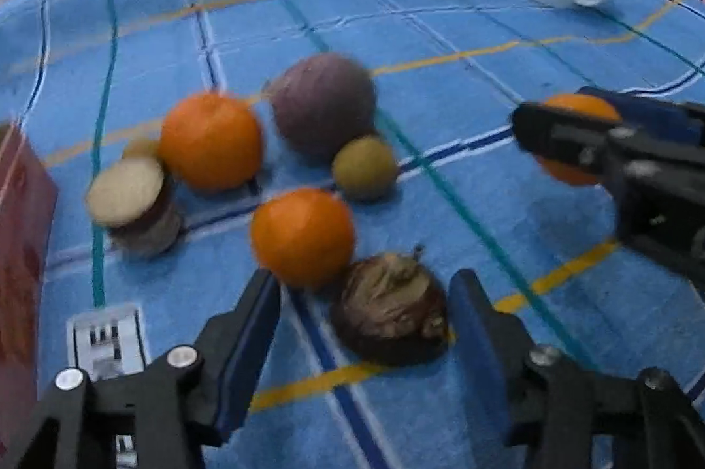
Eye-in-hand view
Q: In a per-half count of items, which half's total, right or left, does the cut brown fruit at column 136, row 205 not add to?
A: Right
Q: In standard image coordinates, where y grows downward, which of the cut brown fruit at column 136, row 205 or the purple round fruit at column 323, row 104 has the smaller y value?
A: The purple round fruit
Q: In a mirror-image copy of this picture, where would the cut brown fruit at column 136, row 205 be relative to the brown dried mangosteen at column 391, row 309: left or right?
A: Right
